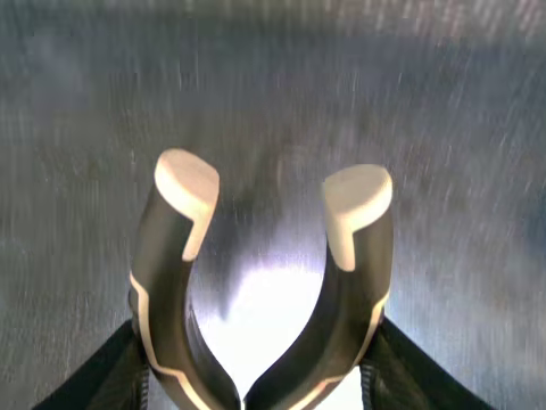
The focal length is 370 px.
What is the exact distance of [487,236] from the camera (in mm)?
268

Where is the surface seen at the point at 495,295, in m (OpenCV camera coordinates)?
(0.155, 0.063, 0.268)

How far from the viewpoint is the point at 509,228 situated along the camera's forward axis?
0.269m

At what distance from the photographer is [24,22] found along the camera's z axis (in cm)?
23.7

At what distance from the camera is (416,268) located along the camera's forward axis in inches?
10.34

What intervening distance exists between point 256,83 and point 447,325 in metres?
0.213

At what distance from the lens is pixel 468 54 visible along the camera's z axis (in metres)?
0.268

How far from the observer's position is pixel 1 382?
23.4 centimetres

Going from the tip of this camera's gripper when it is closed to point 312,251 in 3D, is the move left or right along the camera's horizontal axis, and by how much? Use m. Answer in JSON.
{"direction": "right", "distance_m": 0.034}

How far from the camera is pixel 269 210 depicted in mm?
253

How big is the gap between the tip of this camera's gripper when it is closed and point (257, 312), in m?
0.160

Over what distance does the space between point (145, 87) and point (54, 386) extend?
213 mm

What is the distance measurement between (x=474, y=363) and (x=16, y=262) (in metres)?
0.324

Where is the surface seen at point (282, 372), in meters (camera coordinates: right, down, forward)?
(0.002, 0.044, 0.097)

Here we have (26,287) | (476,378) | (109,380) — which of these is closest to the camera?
(109,380)

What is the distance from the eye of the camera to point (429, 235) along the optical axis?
264 millimetres

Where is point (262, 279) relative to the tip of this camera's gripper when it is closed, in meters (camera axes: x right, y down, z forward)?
(-0.001, 0.015, 0.156)

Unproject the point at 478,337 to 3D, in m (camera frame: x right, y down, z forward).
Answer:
(0.143, 0.092, 0.267)

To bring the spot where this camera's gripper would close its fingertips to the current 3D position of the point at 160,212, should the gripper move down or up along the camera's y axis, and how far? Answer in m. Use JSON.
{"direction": "up", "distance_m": 0.035}

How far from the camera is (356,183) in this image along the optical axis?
0.079 metres

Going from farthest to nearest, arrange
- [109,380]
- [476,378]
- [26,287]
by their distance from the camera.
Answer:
[476,378]
[26,287]
[109,380]

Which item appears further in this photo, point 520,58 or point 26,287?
point 520,58

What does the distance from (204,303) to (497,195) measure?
21.7cm

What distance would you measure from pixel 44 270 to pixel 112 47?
0.158 meters

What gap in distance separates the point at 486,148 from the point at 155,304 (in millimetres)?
264

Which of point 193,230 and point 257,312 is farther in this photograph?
point 257,312
